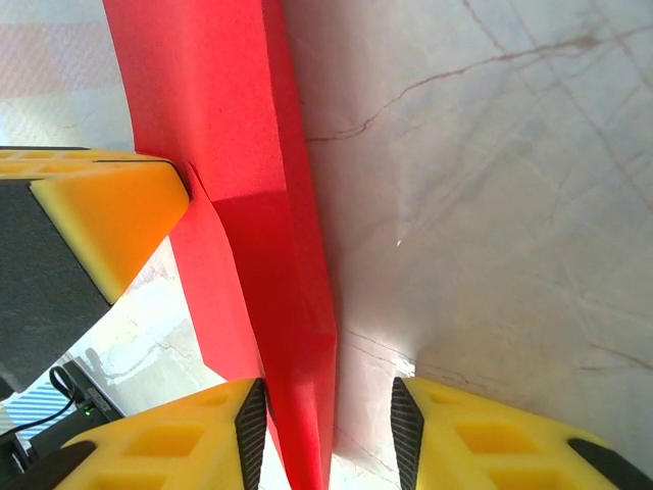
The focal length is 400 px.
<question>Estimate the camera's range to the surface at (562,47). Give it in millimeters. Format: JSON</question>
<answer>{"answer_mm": 51}</answer>
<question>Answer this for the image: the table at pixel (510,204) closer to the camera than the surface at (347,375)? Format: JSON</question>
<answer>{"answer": true}</answer>
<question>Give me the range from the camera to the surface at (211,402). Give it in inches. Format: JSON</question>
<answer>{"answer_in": 3.0}</answer>
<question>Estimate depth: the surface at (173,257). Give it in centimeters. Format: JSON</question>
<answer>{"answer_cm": 15.7}</answer>
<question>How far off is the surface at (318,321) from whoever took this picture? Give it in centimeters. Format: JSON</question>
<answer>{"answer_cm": 9.7}</answer>
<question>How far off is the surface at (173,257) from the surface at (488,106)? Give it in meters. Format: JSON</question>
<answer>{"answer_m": 0.130}</answer>
